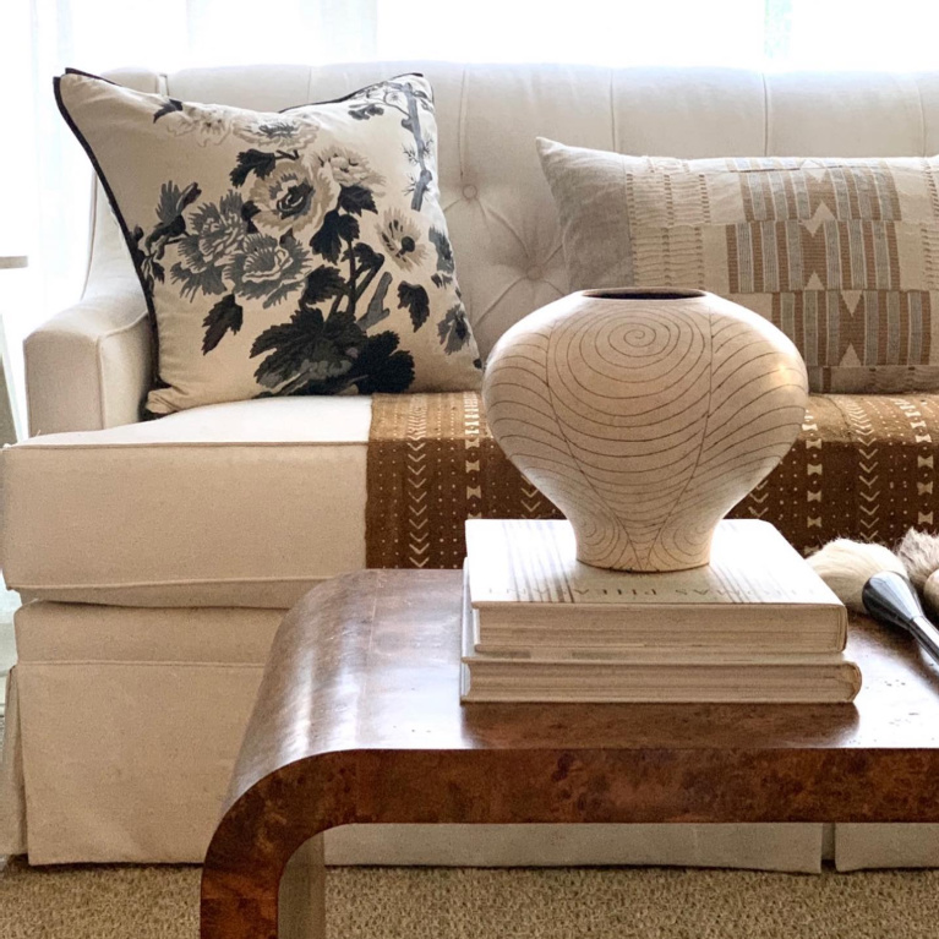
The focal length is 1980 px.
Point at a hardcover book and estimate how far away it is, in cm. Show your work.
Location: (651, 677)
Edge pixels: (460, 670), (857, 681)
Apparent size = sqrt((857 - 460)^2 + (681 - 670)^2) = 397 px
True size ≈ 30.8 cm
Distance = focal length * true size / apparent size = 1980 * 30.8 / 397 = 153.6 cm
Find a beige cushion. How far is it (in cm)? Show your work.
Location: (283, 240)
Edge pixels: (59, 104), (478, 354)
Apparent size = sqrt((478 - 59)^2 + (354 - 104)^2) = 488 px
True size ≈ 61.4 cm
Distance = focal length * true size / apparent size = 1980 * 61.4 / 488 = 249.1 cm
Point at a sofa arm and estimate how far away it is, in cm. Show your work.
Location: (89, 364)
Edge pixels: (34, 435), (140, 289)
Apparent size = sqrt((140 - 34)^2 + (435 - 289)^2) = 180 px
True size ≈ 21.2 cm
Distance = focal length * true size / apparent size = 1980 * 21.2 / 180 = 233.2 cm
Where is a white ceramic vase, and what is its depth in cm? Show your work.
Location: (644, 416)
Edge pixels: (487, 414), (801, 419)
Apparent size = sqrt((801 - 487)^2 + (419 - 414)^2) = 314 px
True size ≈ 24.2 cm
Distance = focal length * true size / apparent size = 1980 * 24.2 / 314 = 152.6 cm
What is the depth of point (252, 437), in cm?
220.2
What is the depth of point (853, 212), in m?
2.532
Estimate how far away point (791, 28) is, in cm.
338.3
